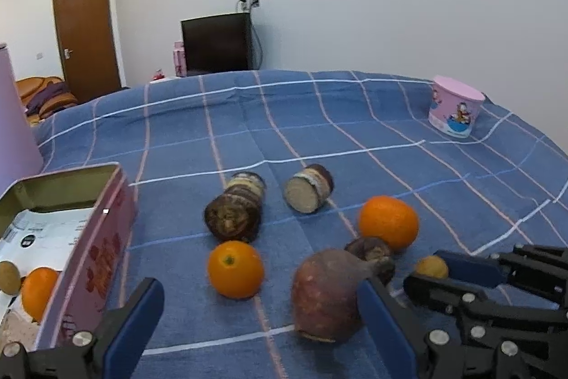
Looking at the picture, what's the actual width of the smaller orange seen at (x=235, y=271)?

Maybe 32 mm.

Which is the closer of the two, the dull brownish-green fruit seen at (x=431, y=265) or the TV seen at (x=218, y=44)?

The dull brownish-green fruit is nearer the lens.

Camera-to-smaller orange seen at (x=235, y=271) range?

The depth is 147 mm.

